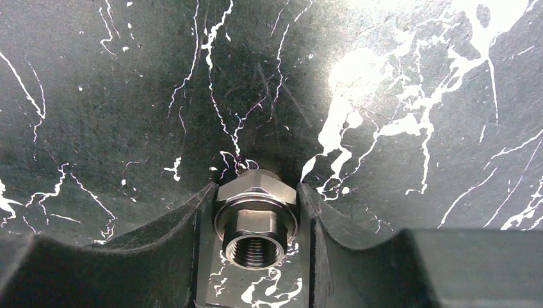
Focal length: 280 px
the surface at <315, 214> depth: 0.097 m
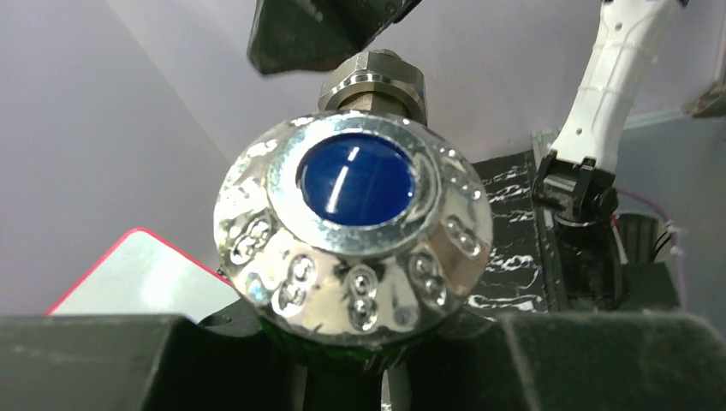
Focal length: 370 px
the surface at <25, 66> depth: 0.628 m
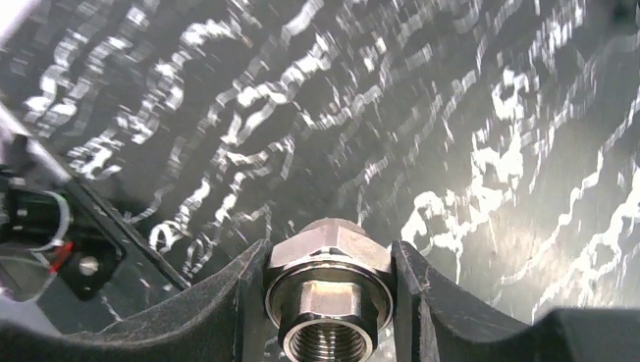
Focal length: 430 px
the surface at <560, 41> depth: 0.363 m
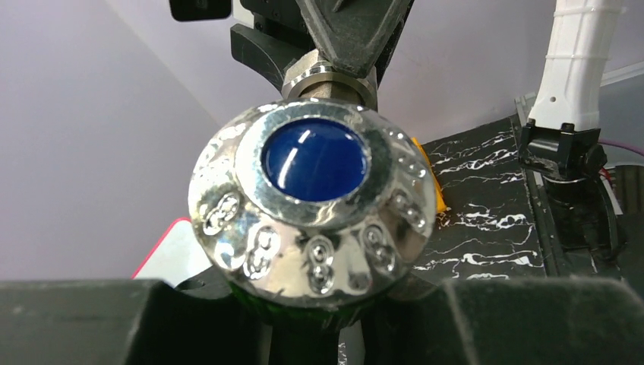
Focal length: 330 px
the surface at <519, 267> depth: 0.475 m
